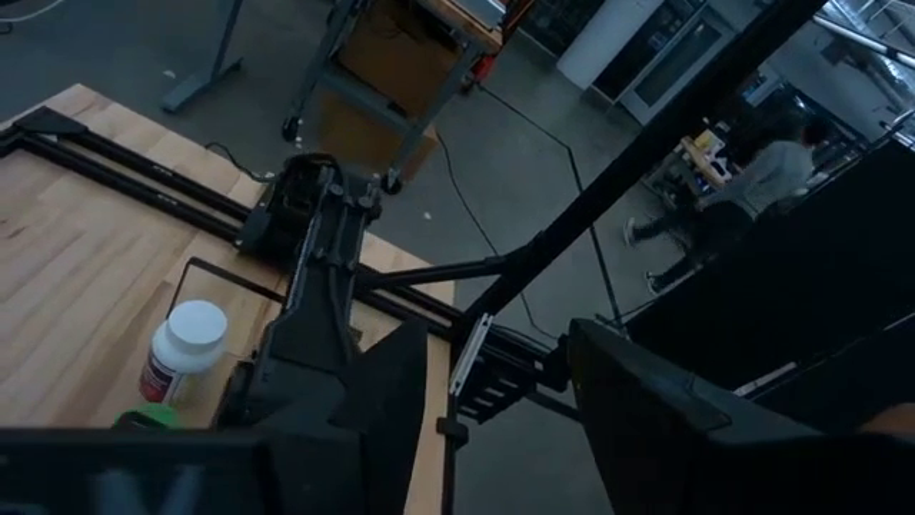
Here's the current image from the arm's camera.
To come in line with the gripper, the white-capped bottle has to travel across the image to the right.
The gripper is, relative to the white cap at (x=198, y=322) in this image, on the right.
